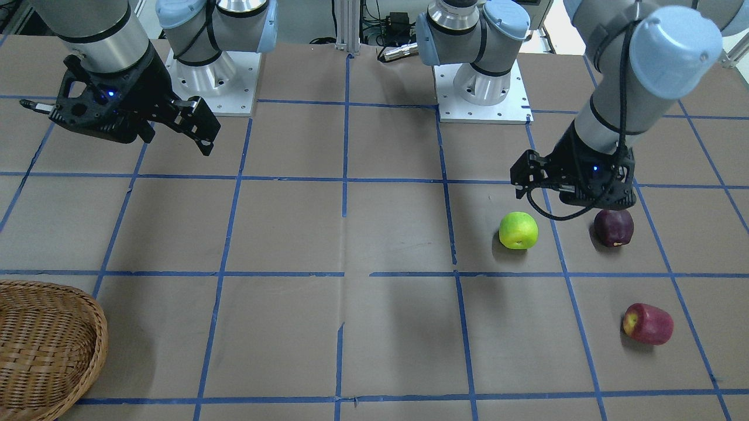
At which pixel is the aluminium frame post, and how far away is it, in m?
(347, 10), 1.090 m
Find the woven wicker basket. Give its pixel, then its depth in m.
(54, 338), 0.743 m
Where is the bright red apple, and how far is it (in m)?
(647, 323), 0.762 m
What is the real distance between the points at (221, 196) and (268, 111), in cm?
27.1
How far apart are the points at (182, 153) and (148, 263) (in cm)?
28.9
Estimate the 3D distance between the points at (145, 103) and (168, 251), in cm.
47.2
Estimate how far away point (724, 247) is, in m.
0.924
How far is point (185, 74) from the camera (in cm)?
102.9
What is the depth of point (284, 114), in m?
1.058
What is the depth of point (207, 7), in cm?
90.2
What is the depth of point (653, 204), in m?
0.977
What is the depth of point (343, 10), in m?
1.090
